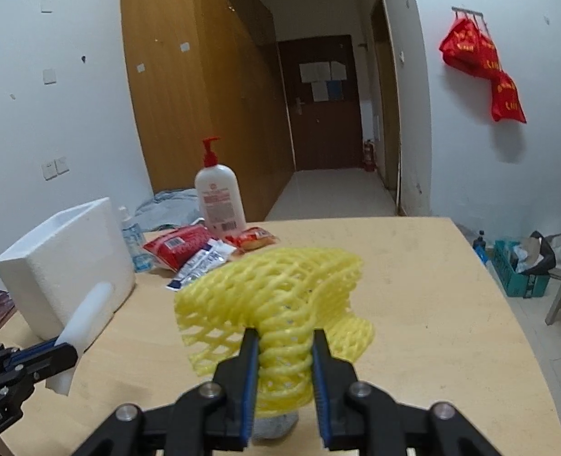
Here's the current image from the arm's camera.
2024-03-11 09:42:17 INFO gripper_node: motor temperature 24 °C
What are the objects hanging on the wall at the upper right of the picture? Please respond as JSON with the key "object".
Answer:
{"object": "red bags"}
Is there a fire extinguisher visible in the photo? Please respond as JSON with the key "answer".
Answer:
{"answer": "yes"}
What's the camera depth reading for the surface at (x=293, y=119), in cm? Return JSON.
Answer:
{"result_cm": 392}
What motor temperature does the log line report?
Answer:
24 °C
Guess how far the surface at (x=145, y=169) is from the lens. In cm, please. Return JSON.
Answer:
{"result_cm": 185}
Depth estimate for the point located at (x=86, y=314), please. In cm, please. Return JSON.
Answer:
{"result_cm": 17}
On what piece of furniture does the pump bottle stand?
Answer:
The pump bottle stands on the table.
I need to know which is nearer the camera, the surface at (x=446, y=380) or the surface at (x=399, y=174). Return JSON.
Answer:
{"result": "surface at (x=446, y=380)"}
